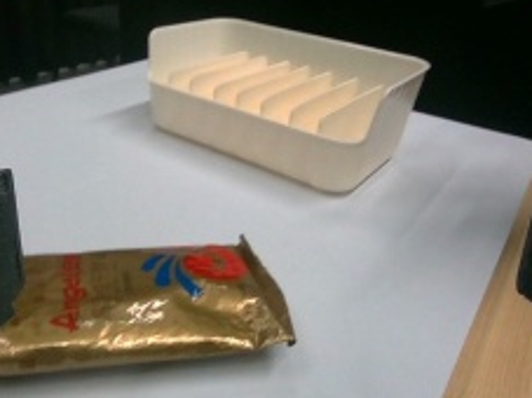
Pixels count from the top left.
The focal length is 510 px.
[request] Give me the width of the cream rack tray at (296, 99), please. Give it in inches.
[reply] 9.4 in
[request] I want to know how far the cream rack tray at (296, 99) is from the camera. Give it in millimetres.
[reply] 447 mm
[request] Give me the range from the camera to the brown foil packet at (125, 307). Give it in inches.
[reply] 9.4 in
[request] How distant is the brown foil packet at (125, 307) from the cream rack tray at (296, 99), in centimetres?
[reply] 26.8 cm
